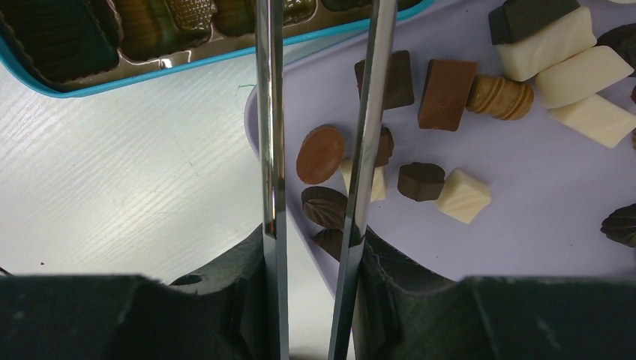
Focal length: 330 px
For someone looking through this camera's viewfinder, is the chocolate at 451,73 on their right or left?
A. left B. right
B
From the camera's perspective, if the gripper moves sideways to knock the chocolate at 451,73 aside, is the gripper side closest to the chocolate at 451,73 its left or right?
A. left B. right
B
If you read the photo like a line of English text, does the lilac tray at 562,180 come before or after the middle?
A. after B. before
A
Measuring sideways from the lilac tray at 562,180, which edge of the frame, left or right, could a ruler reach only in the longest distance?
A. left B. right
A
